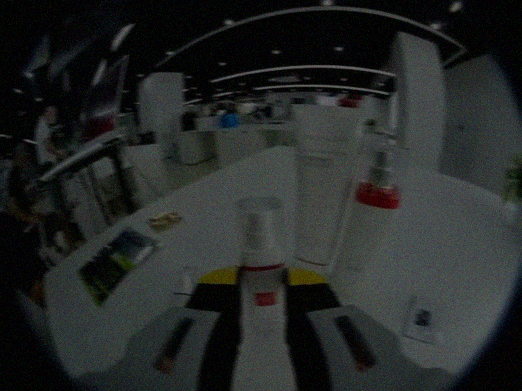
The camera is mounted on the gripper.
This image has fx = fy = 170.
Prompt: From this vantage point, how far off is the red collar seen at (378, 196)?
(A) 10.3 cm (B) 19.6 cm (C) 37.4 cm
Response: (A)

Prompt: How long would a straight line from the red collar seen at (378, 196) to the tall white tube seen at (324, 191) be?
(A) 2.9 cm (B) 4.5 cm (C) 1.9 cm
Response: (B)

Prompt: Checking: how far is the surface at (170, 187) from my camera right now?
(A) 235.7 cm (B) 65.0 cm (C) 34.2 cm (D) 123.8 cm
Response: (A)

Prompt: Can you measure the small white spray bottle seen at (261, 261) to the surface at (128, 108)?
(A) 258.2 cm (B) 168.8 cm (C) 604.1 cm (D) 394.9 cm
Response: (C)

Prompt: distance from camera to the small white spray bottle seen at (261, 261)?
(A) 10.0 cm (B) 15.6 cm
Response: (A)

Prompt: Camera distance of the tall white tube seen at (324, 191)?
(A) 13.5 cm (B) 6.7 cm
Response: (A)

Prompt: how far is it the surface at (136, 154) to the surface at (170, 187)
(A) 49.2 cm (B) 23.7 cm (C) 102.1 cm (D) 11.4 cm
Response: (C)

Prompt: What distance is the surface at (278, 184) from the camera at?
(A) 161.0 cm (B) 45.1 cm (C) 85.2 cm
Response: (B)

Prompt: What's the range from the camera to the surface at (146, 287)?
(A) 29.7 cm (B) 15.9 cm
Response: (B)

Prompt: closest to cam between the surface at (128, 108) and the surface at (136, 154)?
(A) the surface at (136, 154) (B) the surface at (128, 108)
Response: (A)

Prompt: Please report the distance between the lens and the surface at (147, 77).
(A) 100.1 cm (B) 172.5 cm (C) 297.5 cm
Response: (C)

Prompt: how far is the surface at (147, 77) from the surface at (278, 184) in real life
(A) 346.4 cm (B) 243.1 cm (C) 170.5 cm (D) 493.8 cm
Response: (D)

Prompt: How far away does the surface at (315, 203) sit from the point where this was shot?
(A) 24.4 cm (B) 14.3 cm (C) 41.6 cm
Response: (B)

